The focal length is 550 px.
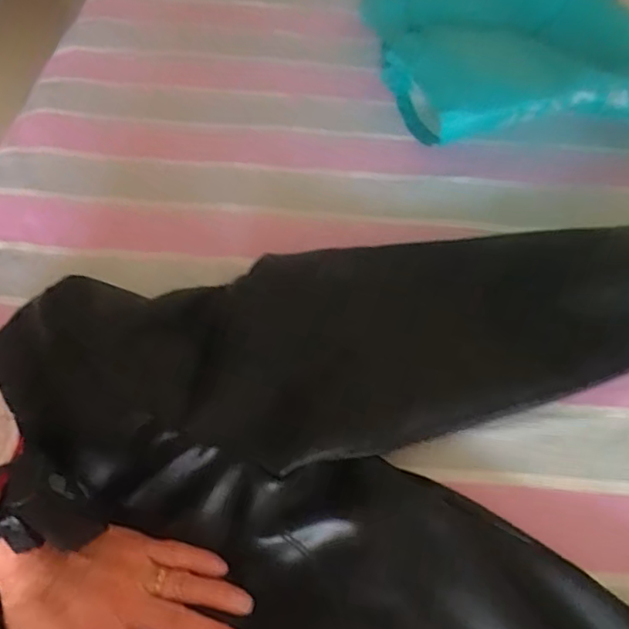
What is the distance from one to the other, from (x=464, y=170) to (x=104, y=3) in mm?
584

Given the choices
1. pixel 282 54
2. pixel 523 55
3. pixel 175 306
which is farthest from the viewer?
pixel 282 54

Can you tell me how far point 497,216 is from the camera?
54.5 cm

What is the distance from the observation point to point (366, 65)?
0.709m

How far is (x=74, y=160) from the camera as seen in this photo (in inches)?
23.20

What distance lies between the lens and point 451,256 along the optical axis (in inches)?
19.71

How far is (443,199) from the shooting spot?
56.1 cm

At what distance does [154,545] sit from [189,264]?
25.6cm

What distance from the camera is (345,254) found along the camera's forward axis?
19.25 inches

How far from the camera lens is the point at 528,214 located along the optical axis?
0.541 meters

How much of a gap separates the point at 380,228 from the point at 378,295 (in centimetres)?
10.8

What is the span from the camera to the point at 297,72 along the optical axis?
695 mm

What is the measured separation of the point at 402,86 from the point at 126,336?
1.513 feet

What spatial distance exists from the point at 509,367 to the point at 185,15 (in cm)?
63.6

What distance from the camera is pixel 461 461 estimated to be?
1.363ft

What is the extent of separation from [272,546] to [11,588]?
166 millimetres

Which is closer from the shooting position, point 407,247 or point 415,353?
point 415,353

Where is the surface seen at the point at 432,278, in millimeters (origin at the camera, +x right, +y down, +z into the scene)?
(103, -31, 487)

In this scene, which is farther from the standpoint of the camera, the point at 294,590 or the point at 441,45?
the point at 441,45

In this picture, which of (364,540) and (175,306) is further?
(175,306)

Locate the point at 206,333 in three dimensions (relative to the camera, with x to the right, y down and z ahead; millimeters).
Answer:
(-85, 16, 432)

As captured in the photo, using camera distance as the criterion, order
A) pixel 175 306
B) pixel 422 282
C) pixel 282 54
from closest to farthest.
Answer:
pixel 175 306, pixel 422 282, pixel 282 54

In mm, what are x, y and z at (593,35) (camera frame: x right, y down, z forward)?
(334, -333, 683)
